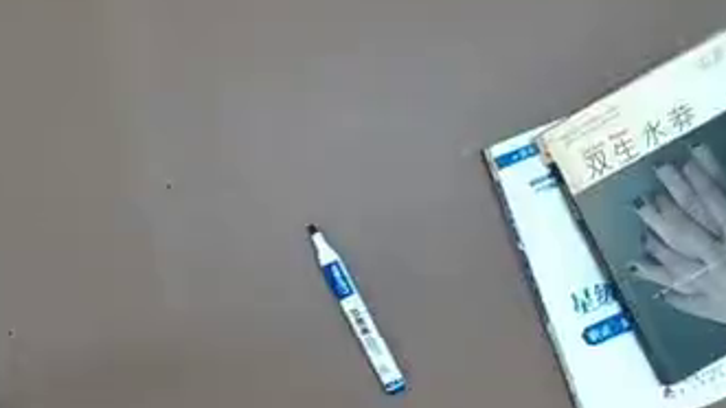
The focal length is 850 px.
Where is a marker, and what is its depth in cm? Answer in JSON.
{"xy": [330, 264], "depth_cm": 61.4}
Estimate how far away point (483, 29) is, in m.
0.617
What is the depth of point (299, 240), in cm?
62.1
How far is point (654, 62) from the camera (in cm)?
62.5
